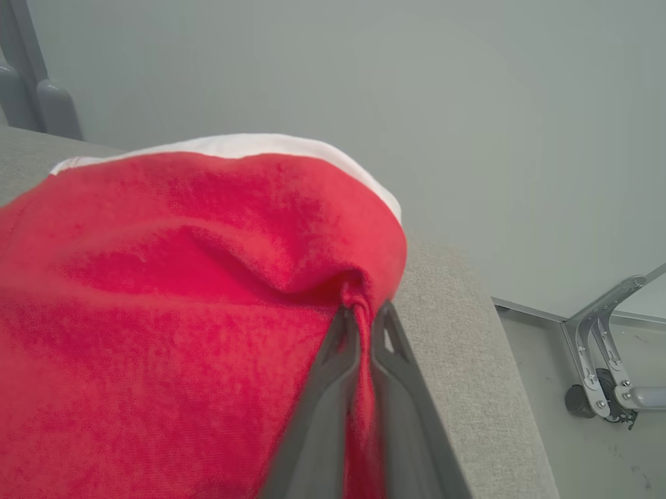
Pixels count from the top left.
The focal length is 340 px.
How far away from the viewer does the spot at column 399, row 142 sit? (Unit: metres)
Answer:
0.475 m
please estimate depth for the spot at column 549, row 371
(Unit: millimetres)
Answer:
698 mm
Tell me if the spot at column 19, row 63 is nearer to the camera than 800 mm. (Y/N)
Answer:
Y
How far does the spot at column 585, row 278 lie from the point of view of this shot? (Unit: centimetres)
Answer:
60.4 cm
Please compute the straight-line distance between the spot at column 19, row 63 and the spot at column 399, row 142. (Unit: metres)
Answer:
0.494 m
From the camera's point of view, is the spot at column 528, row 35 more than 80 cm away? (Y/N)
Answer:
N
